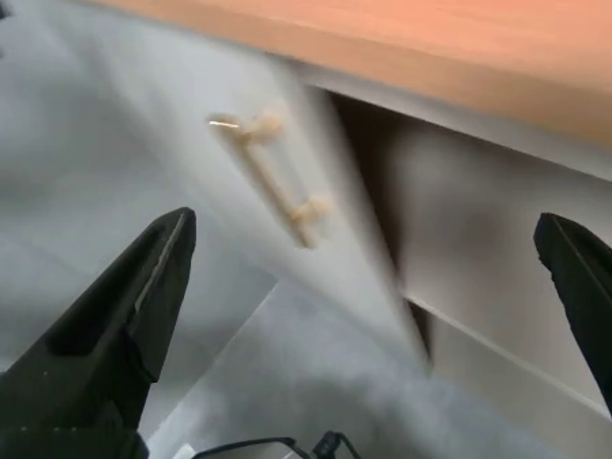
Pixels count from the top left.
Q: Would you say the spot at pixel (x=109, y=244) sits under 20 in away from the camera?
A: nope
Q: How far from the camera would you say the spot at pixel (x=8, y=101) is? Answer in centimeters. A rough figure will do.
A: Roughly 57 cm from the viewpoint.
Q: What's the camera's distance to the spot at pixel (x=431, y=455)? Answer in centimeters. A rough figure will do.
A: Around 75 cm.
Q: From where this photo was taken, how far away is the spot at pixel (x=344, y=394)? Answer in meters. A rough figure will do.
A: It's roughly 0.86 m from the lens.
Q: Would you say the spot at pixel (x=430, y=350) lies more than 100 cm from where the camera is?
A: nope
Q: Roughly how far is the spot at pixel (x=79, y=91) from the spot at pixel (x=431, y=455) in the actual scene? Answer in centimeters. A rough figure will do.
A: They're about 79 cm apart.
